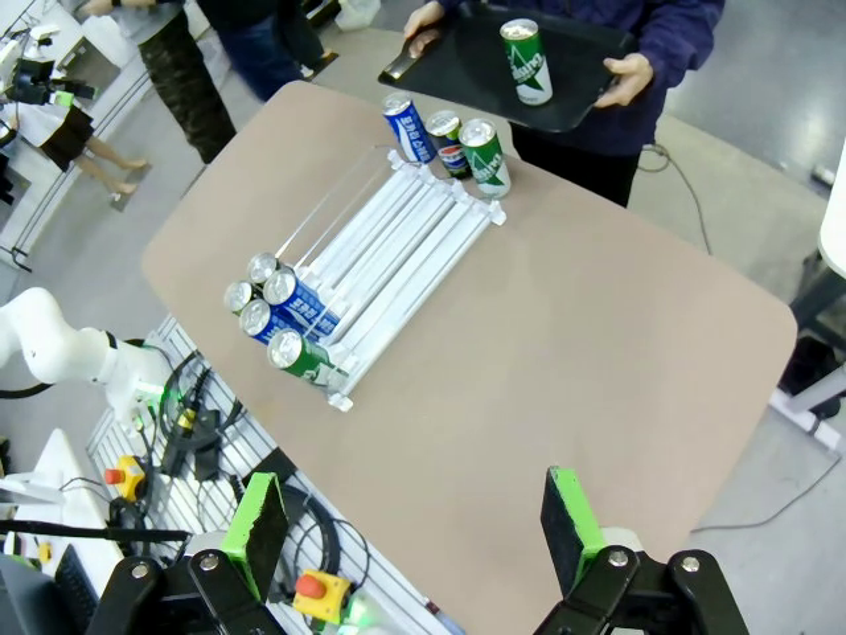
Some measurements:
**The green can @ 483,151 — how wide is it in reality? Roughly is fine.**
0.05 m.

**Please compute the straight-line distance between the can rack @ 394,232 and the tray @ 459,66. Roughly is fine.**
0.29 m.

